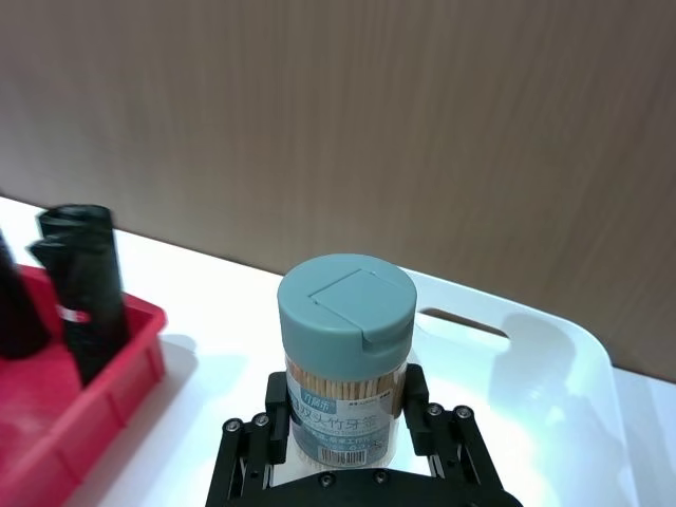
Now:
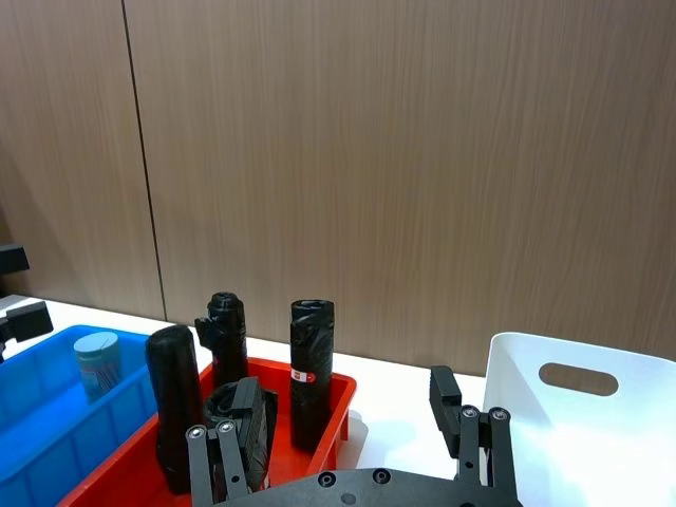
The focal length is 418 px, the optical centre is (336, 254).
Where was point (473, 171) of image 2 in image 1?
[369, 9]
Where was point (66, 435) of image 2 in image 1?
out of view
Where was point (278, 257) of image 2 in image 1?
[113, 123]
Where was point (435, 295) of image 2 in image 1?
[315, 195]
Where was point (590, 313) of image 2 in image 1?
[509, 240]
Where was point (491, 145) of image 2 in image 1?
out of view
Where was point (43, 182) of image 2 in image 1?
out of view
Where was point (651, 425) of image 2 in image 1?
[536, 393]
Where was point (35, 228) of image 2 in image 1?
out of view
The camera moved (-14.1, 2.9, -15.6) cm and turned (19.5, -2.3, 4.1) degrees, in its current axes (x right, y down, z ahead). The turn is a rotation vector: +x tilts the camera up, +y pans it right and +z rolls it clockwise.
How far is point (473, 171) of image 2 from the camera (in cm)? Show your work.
Same point in image 1: (369, 9)
Lens distortion: small
Corrected for the turn = (369, 9) rotated by (-19.5, 2.3, -4.1) degrees = (370, 171)
Parallax in x = 370 − 473 = -103 px
Pixels from centre = 370 − 336 = 34 px
Depth = (focal length × move right − pixels from centre × move ahead) ÷ parallax = (418 × (-14.1) − 34 × (-15.6)) ÷ (-103) = (-5893.8 − (-530.4)) ÷ (-103) = -5363.4 ÷ (-103) = 52.1 cm
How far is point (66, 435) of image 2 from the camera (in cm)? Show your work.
Same point in image 1: out of view, so can't triangulate
Depth by eye ≈ 38.2 cm
